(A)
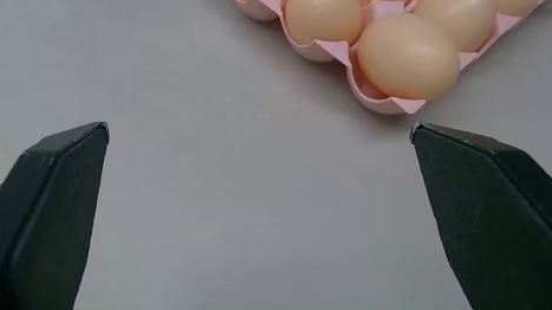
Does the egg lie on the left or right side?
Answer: right
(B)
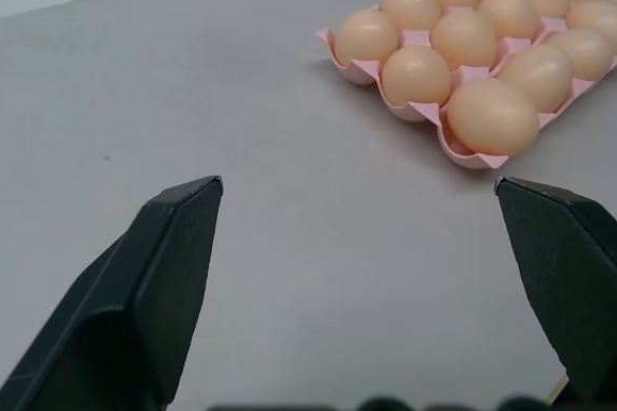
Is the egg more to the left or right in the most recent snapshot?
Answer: right
